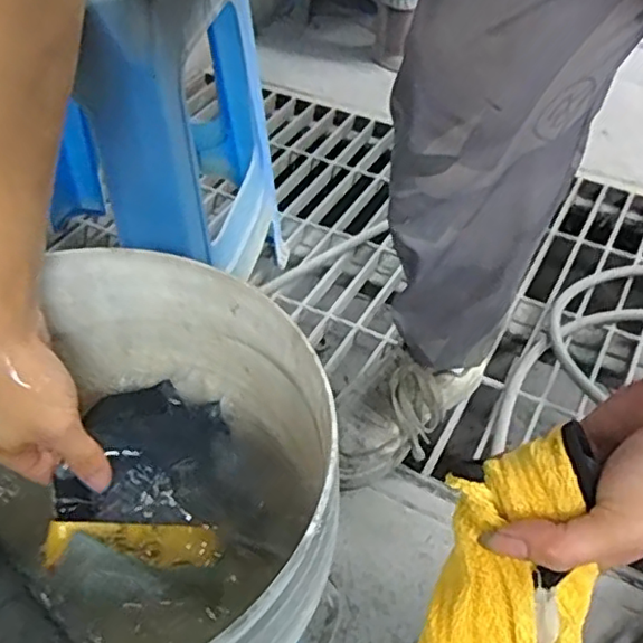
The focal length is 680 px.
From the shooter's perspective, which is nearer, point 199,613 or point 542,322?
point 199,613

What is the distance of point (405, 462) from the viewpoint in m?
0.786

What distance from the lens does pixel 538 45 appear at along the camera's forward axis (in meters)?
0.444

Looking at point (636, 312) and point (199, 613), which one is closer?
point (199, 613)

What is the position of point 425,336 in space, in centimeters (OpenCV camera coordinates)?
(10.9, 1.7, 72.5)

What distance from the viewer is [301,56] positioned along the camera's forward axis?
61.78 inches

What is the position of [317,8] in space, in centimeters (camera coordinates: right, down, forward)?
(-1.4, -72.5, 164.9)

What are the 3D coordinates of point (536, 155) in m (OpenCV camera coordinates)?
(0.159, -0.121, 0.526)

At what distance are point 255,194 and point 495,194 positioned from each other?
1.254 ft

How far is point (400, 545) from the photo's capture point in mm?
709

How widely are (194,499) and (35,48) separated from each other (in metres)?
0.291

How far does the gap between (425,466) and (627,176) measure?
2.393 ft

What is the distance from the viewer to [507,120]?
18.85 inches

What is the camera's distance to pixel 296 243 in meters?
1.093

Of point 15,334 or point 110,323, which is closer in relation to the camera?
point 15,334

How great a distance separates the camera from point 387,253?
1.065m

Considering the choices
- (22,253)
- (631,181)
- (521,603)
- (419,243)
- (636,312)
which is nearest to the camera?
(521,603)

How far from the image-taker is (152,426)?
1.646 feet

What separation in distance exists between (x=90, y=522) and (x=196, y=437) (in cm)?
10.2

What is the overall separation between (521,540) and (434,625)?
64 mm

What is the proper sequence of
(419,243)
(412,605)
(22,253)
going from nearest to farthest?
(22,253) → (419,243) → (412,605)

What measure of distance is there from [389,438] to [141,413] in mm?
327

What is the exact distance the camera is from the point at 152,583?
397mm
